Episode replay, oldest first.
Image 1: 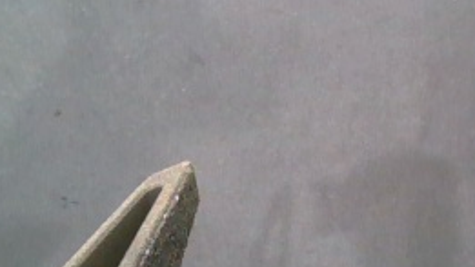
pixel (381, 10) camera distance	29.0 cm
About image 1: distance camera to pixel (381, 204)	23.9 cm
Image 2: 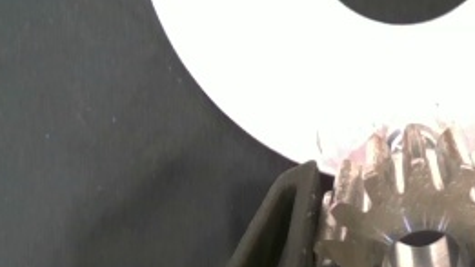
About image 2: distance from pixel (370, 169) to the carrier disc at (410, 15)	6.8 cm
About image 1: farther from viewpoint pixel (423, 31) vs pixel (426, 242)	pixel (423, 31)
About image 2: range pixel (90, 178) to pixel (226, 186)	4.3 cm
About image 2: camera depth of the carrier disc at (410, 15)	15.6 cm
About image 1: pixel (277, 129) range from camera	26.7 cm
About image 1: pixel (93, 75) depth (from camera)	30.2 cm
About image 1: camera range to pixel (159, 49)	30.2 cm
